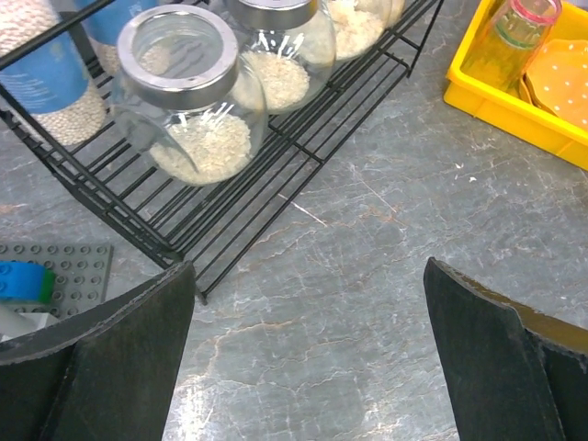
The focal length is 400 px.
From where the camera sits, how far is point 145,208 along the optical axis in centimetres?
45.0

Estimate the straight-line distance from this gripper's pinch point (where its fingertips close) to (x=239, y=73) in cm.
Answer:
15.8

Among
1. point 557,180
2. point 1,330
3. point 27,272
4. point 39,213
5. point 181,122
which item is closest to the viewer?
point 181,122

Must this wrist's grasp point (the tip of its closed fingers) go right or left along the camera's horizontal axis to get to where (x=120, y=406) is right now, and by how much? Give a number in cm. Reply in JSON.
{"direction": "left", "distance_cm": 4.6}

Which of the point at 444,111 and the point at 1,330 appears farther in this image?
the point at 444,111

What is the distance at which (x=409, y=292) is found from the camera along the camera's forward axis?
1.439 feet

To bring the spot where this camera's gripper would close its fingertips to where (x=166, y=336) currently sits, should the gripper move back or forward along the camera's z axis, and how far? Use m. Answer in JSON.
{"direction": "back", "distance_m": 0.029}

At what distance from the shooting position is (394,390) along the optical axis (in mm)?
397

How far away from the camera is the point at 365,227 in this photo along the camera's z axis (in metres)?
0.466

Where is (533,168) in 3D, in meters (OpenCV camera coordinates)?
(0.328, -0.071, 0.522)

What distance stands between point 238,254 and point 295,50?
23.2cm

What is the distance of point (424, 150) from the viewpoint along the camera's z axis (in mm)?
518

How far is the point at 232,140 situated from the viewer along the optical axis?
264mm

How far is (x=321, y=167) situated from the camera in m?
0.485

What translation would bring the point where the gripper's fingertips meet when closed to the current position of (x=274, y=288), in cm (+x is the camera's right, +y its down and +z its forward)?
(-2.7, 5.3, 28.0)

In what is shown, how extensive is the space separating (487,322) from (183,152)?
0.212 meters

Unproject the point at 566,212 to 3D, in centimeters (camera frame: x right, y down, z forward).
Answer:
(35.9, -1.0, 49.8)

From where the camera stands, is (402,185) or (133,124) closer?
(133,124)

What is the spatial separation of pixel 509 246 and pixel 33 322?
0.511 m

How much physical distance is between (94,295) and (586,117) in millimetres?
657

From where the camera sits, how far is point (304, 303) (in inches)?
16.72

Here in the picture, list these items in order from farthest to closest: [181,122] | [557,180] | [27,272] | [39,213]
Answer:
[557,180], [39,213], [27,272], [181,122]

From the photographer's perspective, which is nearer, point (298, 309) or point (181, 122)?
point (181, 122)

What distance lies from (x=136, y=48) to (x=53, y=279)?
27.7cm

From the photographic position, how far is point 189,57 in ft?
0.762

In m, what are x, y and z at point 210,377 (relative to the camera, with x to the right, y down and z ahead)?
(-0.081, 0.153, 0.389)
